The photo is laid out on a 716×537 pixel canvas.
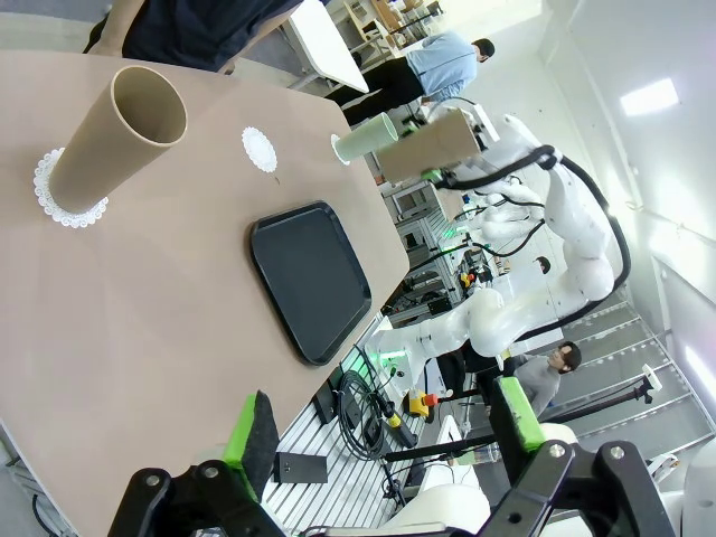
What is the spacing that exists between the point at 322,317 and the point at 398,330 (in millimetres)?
525

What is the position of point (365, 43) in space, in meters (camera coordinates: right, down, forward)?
(0.085, -2.364, 3.724)

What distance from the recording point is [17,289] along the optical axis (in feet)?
0.907

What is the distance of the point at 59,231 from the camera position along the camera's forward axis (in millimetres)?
334

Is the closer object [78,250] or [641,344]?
[78,250]

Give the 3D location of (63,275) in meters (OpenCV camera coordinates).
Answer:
(-0.290, 0.003, 0.327)

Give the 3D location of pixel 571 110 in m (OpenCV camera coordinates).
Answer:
(2.652, -2.008, 4.258)

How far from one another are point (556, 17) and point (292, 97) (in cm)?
427.0

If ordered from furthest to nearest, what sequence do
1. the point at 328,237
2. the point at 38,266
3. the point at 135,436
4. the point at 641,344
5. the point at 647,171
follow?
the point at 641,344, the point at 647,171, the point at 328,237, the point at 135,436, the point at 38,266

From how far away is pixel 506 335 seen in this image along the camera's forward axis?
1.016 metres

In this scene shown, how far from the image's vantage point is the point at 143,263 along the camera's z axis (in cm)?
42.6

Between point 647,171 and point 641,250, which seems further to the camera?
point 641,250

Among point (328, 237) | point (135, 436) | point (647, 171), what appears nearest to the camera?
point (135, 436)

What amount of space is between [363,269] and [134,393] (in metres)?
0.660

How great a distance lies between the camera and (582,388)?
3745mm

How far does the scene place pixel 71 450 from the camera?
0.274m

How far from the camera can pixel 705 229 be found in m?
2.438

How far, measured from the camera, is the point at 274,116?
0.831 metres

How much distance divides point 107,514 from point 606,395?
4.333 meters

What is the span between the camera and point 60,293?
319mm

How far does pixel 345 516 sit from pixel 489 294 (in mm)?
689

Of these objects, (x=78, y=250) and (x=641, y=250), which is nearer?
(x=78, y=250)

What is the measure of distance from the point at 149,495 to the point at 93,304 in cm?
34.7
